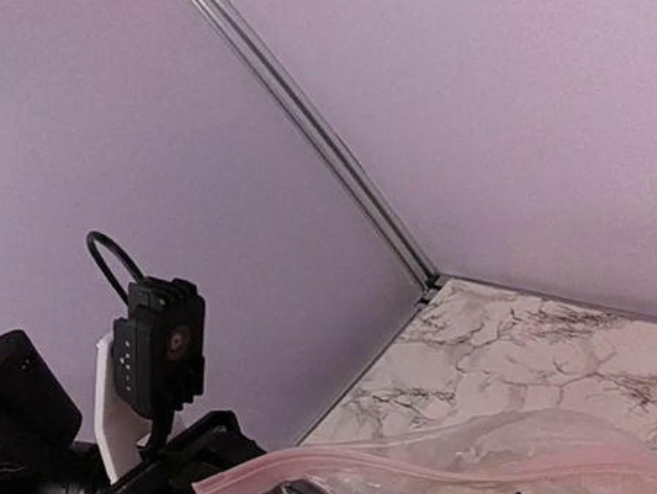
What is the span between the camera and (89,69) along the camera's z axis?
56.7 cm

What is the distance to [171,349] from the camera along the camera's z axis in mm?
176

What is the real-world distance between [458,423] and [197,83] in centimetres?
52.5

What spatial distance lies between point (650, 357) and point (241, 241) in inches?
19.91

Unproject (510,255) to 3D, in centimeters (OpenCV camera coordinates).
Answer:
(22.3, 0.9, 59.1)

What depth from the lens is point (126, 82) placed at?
58.9cm

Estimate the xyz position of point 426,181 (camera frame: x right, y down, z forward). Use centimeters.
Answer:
(12.1, -8.2, 61.7)

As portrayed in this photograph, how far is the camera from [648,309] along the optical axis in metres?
0.44

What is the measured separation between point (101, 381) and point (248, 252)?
49.1 cm

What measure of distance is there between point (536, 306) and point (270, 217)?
1.191 ft

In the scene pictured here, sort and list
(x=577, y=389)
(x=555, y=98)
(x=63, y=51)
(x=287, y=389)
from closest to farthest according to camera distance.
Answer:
(x=555, y=98)
(x=577, y=389)
(x=63, y=51)
(x=287, y=389)

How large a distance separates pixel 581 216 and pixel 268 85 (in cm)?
43.9

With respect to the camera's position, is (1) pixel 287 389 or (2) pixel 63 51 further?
(1) pixel 287 389

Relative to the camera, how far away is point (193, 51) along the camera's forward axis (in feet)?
2.05

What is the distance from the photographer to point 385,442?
0.55m

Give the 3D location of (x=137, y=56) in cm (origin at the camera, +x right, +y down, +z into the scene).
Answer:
(-24.7, -25.1, 59.3)

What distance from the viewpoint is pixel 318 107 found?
679 mm

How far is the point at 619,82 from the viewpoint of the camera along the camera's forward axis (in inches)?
12.29

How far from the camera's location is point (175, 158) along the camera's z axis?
2.038ft

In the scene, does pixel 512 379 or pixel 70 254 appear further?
pixel 70 254

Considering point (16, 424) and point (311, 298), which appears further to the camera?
point (311, 298)

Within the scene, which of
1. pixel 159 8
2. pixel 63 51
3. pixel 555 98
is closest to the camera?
pixel 555 98

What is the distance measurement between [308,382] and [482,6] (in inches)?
21.18
